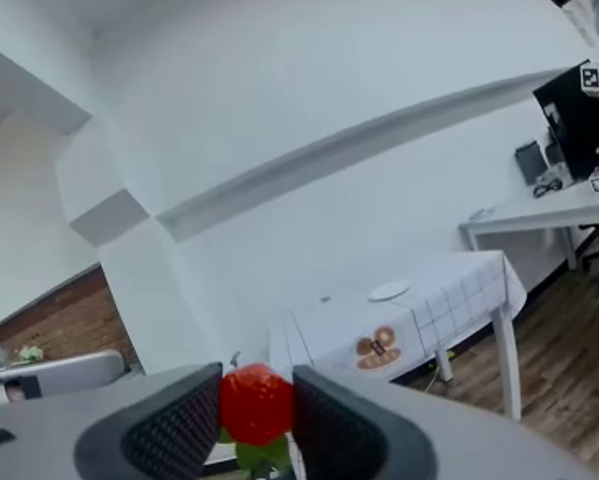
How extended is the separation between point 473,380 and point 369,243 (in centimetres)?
94.0

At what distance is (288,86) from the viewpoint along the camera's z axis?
1177 mm

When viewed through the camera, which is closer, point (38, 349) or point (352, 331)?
point (352, 331)

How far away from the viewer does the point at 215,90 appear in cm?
114.6

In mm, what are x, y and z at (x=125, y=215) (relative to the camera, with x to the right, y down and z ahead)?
(-842, -124, 1014)

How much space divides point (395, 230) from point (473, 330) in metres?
0.862

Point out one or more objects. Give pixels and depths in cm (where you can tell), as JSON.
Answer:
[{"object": "desk", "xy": [552, 208]}, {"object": "red strawberry", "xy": [259, 402], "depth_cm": 9.6}, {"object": "plate", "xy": [391, 292], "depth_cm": 81.1}]

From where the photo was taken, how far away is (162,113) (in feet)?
3.677

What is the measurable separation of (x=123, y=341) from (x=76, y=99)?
55.62 inches

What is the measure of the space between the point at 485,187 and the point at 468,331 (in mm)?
890

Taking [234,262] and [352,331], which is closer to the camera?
[352,331]

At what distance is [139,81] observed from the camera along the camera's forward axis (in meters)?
1.117

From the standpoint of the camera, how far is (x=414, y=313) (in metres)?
0.637

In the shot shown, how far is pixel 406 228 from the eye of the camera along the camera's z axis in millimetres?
1339

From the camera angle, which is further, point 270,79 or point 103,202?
point 270,79

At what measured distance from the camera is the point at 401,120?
4.455 feet

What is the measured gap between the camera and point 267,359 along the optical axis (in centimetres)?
128.1

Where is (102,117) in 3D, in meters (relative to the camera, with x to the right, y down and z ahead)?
(-1.009, -0.661, 0.963)
